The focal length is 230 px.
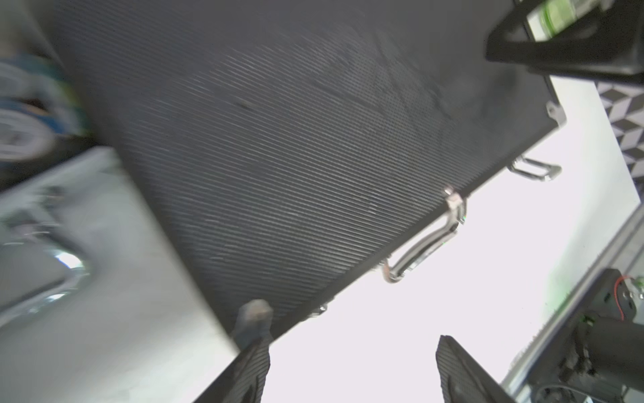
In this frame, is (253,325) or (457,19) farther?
(457,19)

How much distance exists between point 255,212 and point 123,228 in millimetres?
102

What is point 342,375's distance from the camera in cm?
17.7

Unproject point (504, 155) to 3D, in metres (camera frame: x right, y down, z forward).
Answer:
(0.126, -0.035, 0.162)

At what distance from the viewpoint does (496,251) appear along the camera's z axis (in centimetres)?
24.3

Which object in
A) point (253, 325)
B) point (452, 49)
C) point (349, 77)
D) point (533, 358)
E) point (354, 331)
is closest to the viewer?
point (253, 325)

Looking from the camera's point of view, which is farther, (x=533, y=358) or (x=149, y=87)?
(x=533, y=358)

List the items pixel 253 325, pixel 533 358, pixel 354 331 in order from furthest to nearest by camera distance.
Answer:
pixel 533 358
pixel 354 331
pixel 253 325

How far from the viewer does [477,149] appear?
0.155m

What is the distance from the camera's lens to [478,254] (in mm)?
234

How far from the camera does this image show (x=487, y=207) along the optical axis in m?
0.244

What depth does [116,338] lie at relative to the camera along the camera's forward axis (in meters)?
0.137

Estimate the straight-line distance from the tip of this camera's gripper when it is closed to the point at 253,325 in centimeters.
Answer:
3.4

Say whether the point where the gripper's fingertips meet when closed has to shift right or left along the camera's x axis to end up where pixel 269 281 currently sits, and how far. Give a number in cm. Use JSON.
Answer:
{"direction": "left", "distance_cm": 2.9}

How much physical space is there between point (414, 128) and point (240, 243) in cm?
11.8

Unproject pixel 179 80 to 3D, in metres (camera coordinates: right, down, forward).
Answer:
(-0.069, -0.054, 0.103)

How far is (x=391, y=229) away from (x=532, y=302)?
0.803 feet

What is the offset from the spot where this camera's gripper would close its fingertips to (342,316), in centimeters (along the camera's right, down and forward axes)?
(1.0, 3.2, 8.6)

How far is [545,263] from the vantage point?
266 mm

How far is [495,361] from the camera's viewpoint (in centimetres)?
22.8

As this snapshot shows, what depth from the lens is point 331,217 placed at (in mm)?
119

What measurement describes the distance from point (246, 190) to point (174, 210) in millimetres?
31

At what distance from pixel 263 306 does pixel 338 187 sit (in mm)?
66

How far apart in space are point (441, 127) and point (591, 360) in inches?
10.83

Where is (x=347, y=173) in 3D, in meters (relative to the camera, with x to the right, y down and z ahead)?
(0.010, -0.017, 0.124)

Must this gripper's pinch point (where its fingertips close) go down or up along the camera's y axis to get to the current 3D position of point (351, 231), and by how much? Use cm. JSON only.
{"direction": "up", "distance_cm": 3.8}

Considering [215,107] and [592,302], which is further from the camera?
[592,302]
